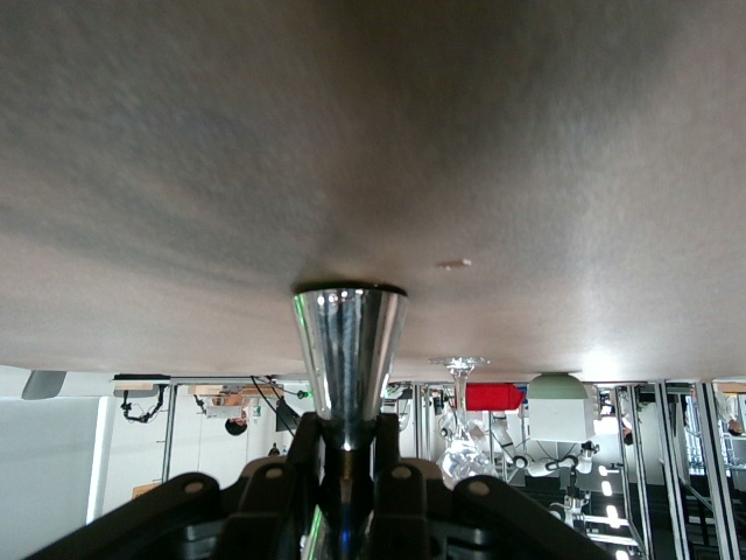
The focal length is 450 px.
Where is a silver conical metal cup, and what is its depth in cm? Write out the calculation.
Position in the image: (347, 323)
Opposite edges: (348, 286), (372, 435)
Size in pixels = sqrt((372 - 348)^2 + (435 - 286)^2) = 151 px
Physical size ≈ 4.9 cm
Distance from the camera = focal length * physical size / size in pixels = 450 * 4.9 / 151 = 14.6 cm
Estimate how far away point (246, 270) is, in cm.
12.6
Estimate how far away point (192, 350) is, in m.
0.357
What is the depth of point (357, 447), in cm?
13.9
